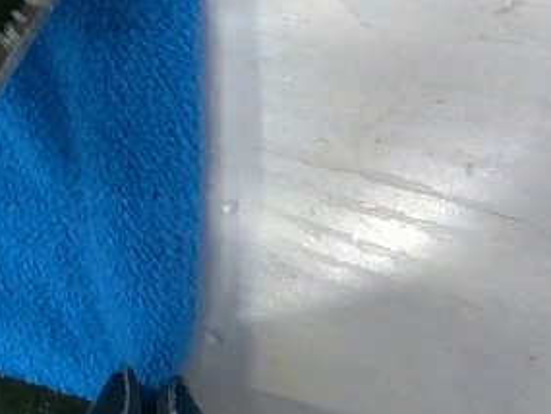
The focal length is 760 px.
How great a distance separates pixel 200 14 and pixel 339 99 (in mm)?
28

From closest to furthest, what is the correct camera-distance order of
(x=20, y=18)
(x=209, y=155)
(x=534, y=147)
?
1. (x=20, y=18)
2. (x=534, y=147)
3. (x=209, y=155)

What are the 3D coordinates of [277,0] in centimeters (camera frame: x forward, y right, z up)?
(12.3, 0.0, 3.1)

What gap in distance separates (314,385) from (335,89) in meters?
0.050

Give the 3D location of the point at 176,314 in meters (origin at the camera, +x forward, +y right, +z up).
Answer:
(0.138, -0.018, -0.020)

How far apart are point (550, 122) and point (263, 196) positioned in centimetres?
4.5

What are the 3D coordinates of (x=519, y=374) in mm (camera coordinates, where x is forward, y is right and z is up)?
(115, 35, -25)

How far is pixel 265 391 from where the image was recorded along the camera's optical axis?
0.450 feet

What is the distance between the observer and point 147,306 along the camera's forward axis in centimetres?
13.7

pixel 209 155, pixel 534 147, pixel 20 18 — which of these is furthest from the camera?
pixel 209 155

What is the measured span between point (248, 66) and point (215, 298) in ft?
0.135

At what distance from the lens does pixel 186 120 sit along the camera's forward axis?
13.1 centimetres

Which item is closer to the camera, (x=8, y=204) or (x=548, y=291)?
(x=548, y=291)

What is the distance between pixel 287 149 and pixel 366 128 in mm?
14

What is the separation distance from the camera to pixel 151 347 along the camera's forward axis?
13.8 cm

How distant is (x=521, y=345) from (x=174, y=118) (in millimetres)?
65

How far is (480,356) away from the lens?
0.385ft

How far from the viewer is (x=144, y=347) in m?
0.139

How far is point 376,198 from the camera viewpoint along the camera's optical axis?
12.1cm

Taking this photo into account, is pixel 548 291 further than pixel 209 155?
No

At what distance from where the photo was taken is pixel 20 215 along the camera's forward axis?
0.488ft

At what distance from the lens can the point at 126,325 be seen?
0.457ft

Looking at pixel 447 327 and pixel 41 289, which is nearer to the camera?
pixel 447 327
